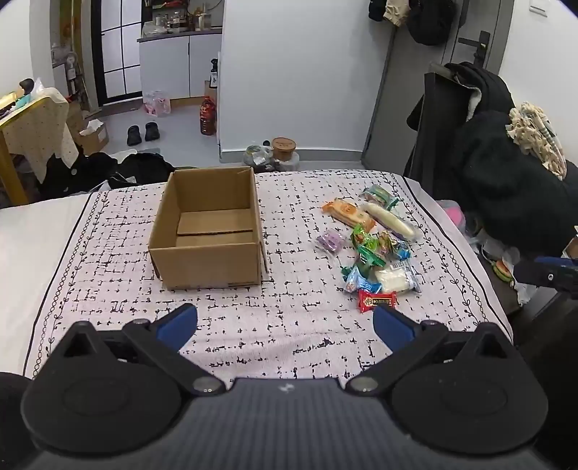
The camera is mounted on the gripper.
[request] How far is the spot at pixel [251, 127] from the spot at pixel [89, 118]? Use centimetres. Roughly is fine.
[reply] 214 cm
[request] Guess how far the spot at pixel [78, 235] is from the lens. Use centimetres. Roughly is fine.
[reply] 45 cm
[request] camera to the spot at pixel [326, 176] distance pls
Use centimetres. Roughly is fine.
[reply] 64 cm
